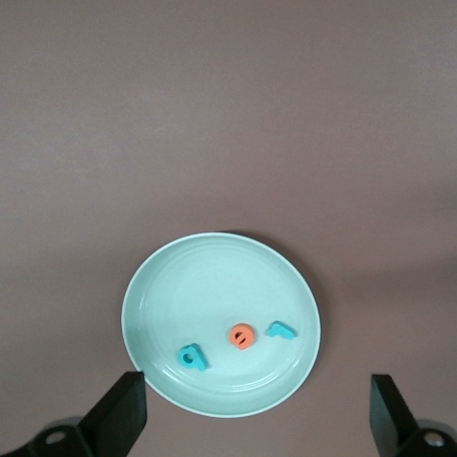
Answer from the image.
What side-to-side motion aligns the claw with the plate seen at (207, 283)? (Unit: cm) 6.7 left
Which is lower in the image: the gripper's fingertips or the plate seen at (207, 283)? the gripper's fingertips
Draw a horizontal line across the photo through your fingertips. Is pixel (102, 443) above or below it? below
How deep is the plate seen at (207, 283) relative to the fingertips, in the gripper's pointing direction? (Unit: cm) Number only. 23.0
